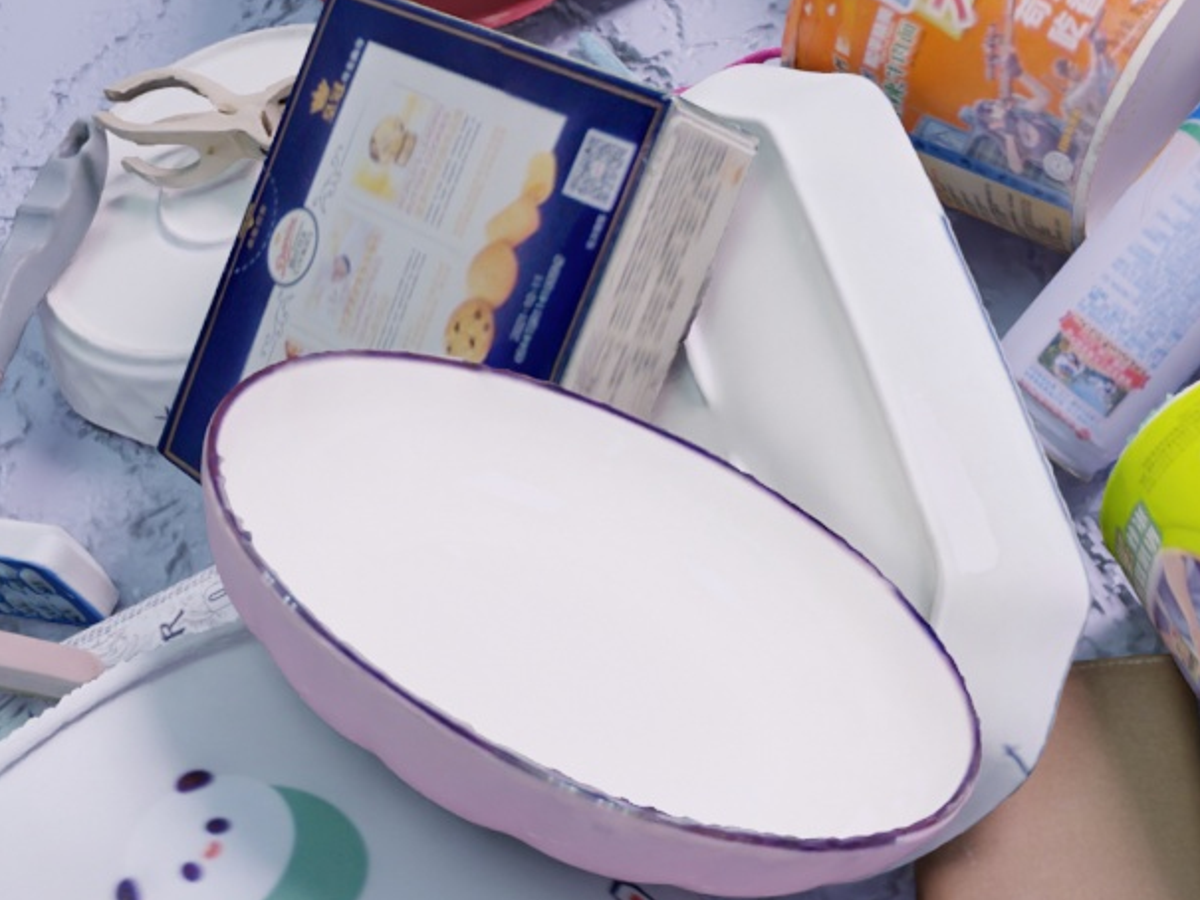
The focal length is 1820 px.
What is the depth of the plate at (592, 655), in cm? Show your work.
Edges: (204, 459), (970, 793)
Real size ≈ 19.6 cm
Size in pixels = √((970 - 204)² + (793 - 459)²) = 836 px
Distance = focal length × real size / size in pixels = 1820 × 19.6 / 836 = 42.7 cm
